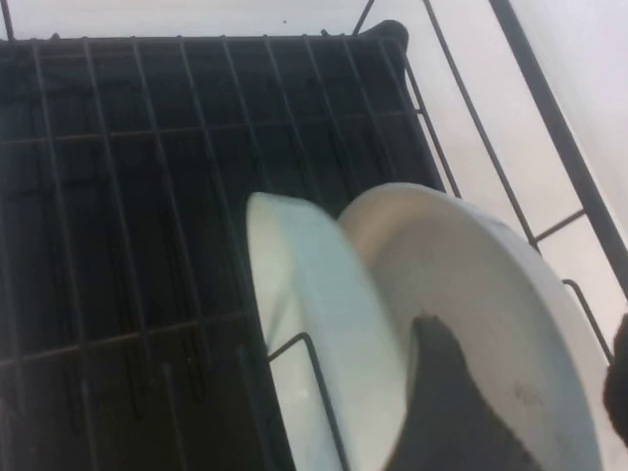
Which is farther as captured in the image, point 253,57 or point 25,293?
point 253,57

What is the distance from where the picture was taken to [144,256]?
346mm

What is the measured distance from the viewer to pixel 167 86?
417mm

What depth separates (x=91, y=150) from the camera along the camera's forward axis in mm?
373

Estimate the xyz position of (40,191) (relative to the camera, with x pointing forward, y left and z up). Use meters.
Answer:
(0.350, 0.159, 0.026)

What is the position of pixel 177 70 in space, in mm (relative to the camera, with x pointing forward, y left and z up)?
(428, 97, 117)

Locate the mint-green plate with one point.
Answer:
(313, 327)

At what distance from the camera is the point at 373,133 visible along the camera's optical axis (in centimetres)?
44.7

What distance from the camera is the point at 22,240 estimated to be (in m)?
0.335

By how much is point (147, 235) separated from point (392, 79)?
238 mm

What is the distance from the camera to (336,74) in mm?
469

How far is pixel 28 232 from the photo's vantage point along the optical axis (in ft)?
1.107

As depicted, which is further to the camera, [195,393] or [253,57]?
[253,57]

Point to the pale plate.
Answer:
(492, 286)

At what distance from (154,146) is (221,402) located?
0.171m

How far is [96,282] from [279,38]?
0.241 meters

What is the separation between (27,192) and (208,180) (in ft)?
0.346

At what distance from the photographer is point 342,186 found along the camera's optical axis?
0.414 metres
